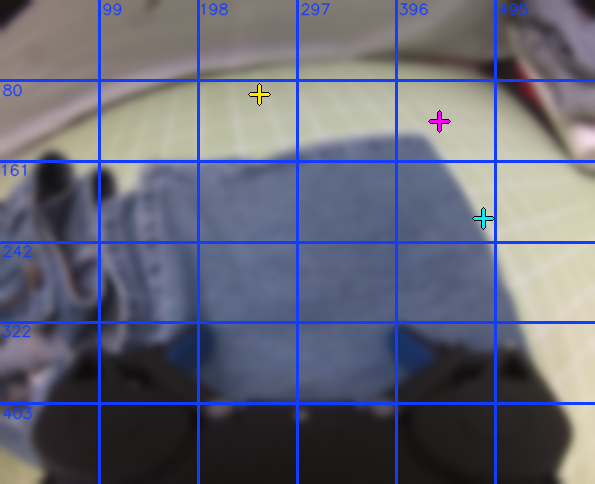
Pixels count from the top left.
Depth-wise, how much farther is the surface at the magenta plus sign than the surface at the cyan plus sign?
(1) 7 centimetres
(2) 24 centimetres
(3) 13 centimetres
1

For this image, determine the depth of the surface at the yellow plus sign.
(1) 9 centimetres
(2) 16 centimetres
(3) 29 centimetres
3

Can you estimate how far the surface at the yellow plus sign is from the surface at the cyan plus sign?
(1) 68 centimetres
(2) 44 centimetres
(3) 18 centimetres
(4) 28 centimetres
4

